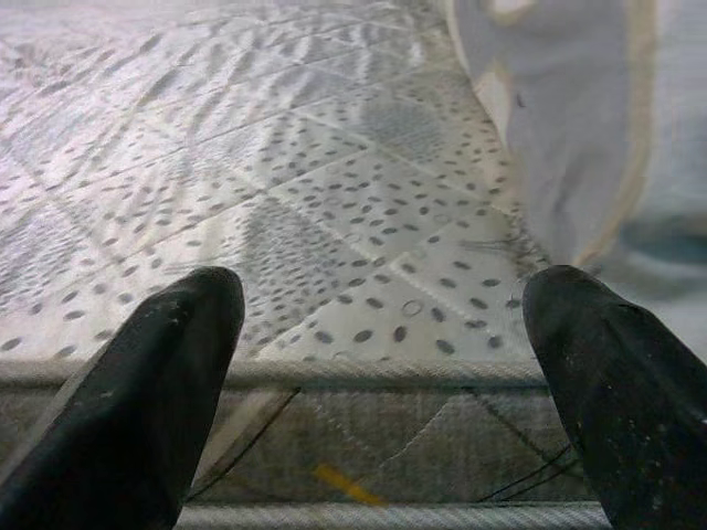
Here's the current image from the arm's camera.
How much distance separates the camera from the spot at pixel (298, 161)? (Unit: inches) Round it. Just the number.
12
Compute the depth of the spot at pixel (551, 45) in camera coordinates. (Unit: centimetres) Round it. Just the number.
21
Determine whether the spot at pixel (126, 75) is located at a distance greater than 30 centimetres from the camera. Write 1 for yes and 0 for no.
1
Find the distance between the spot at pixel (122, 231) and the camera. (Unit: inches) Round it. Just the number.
10
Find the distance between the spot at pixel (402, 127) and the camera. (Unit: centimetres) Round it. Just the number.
36
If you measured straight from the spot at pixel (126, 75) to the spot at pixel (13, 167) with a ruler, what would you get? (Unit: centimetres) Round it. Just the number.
20
